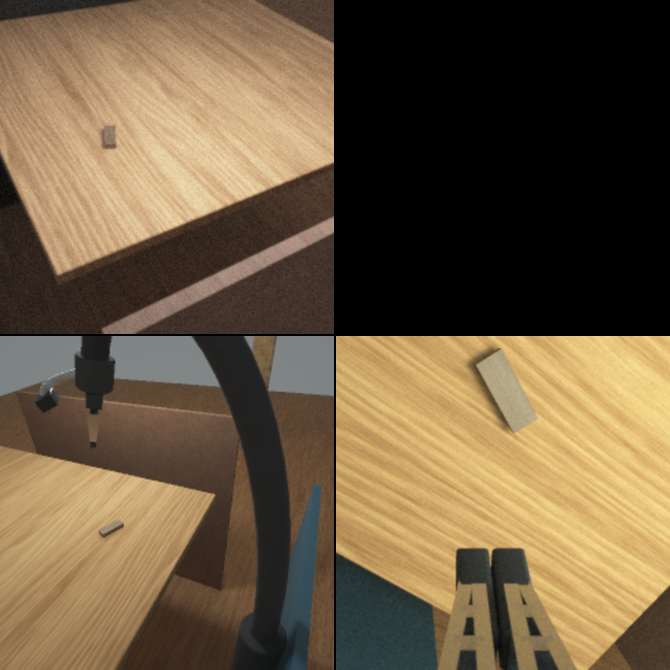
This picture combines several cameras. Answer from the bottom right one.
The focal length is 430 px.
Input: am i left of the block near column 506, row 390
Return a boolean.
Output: True
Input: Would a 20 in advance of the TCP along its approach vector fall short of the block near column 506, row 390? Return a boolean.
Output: False
